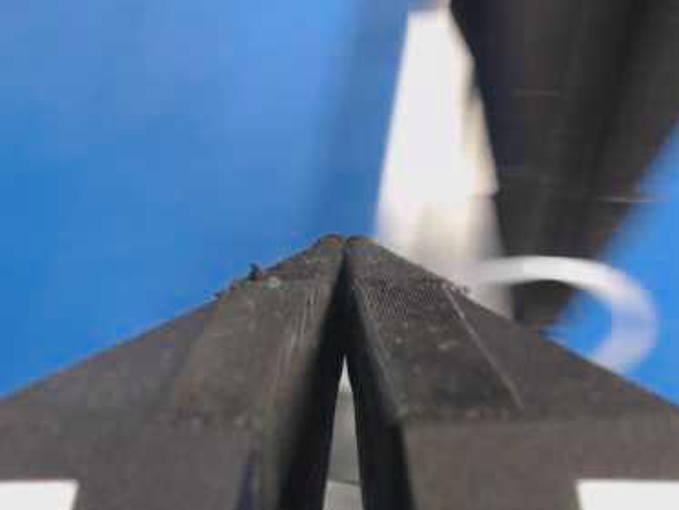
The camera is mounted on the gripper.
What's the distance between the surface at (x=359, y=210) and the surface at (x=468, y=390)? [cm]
22.6 cm.
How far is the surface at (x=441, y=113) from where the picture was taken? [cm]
30.2 cm.
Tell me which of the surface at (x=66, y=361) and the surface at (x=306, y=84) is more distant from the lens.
The surface at (x=306, y=84).
